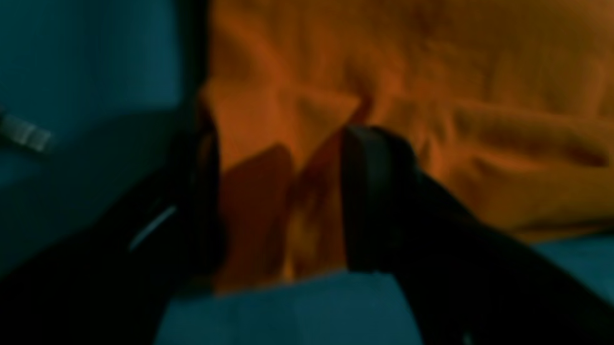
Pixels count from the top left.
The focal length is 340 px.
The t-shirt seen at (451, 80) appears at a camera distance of 16.2 centimetres.
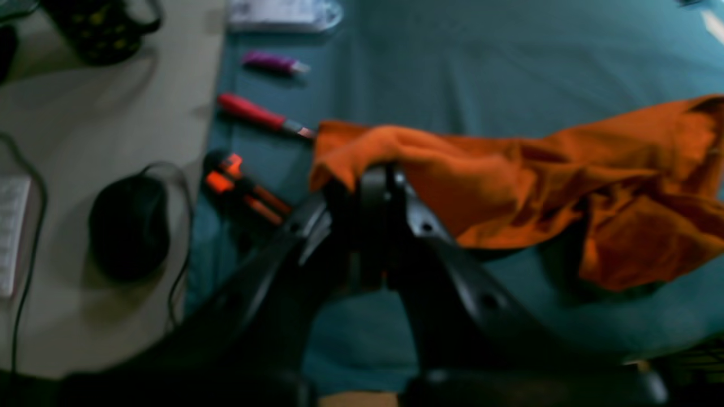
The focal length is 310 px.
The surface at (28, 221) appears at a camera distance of 31.0 centimetres.
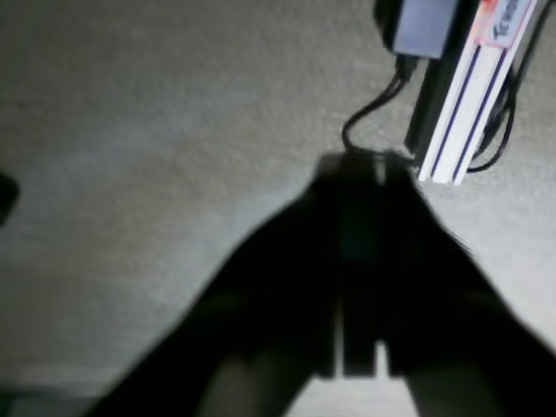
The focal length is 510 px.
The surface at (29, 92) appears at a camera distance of 70.9 centimetres.
